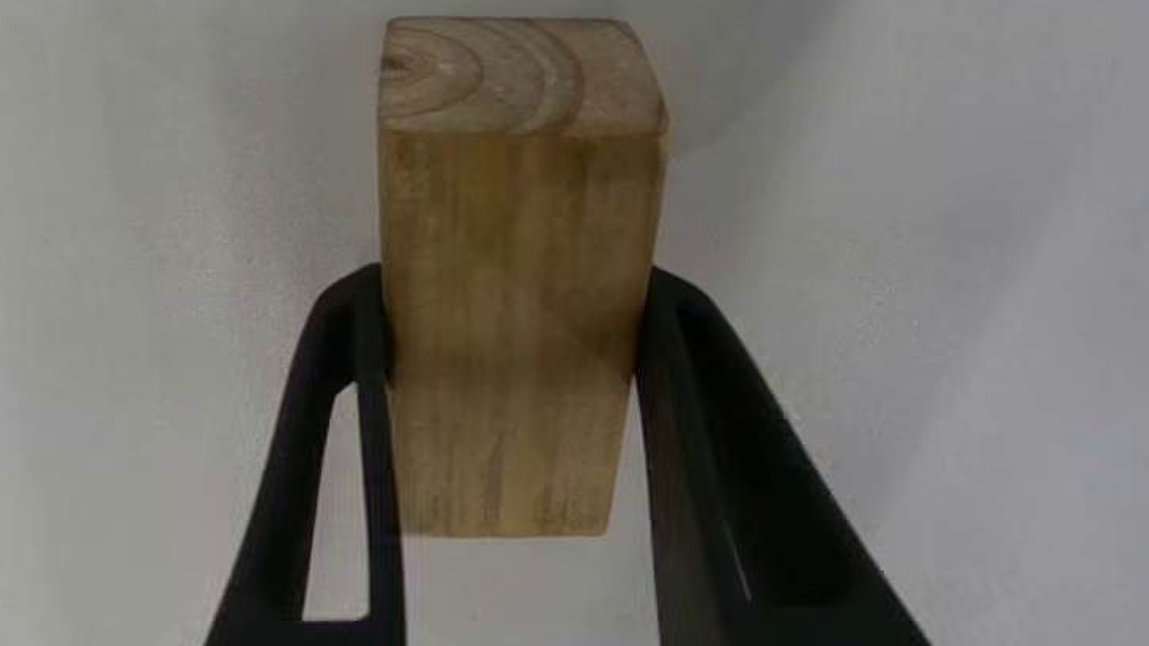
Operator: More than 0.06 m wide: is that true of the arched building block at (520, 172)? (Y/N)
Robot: N
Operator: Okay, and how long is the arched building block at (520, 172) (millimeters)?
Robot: 64 mm
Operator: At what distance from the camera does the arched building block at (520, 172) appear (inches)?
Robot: 3.9 in
